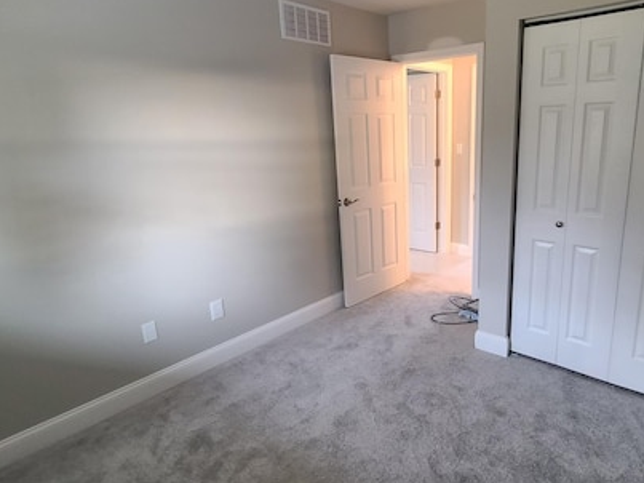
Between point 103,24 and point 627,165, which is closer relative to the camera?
point 627,165

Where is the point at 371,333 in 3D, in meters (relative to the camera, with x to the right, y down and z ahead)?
(0.38, 0.68, 3.11)

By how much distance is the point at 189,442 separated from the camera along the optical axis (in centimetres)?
222

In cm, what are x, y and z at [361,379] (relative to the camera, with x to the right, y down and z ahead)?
(26, 83, 255)

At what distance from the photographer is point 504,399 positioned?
7.25ft

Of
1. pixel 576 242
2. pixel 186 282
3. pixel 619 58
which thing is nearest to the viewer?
pixel 619 58

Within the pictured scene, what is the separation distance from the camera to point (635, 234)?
1.92 m

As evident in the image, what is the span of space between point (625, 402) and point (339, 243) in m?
2.24

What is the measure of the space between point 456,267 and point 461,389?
2160 mm

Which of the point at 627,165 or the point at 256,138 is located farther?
the point at 256,138

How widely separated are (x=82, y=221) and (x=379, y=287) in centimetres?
231

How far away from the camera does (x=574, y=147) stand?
2053 millimetres

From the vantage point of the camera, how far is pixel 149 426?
2.39m

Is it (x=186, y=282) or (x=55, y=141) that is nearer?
(x=55, y=141)

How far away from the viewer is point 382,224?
3676mm

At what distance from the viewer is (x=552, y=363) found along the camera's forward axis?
2428 millimetres

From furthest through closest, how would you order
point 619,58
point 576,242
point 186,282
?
point 186,282
point 576,242
point 619,58

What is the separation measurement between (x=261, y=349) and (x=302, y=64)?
202cm

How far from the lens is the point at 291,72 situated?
117 inches

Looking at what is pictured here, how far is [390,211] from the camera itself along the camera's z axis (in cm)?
371

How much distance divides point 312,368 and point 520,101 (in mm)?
2047

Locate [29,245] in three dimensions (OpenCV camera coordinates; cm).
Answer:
(-131, 1, 219)

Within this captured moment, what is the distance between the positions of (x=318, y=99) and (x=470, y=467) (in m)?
2.54
